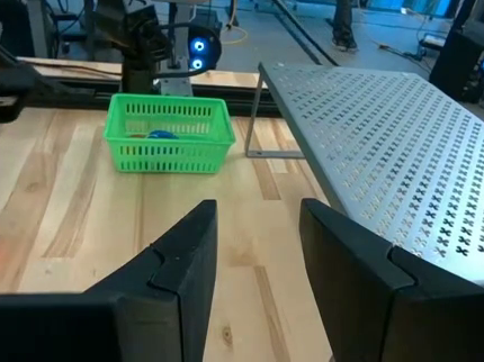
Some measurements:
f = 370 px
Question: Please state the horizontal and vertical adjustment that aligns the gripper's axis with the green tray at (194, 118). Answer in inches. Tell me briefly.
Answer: Move 2.6 inches to the left and 2.9 inches down.

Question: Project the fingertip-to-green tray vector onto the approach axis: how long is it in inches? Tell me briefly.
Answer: It's 16.3 inches.

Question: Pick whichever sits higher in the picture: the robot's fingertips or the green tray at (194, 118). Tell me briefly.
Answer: In the picture, the green tray at (194, 118) appears higher than the robot's fingertips.

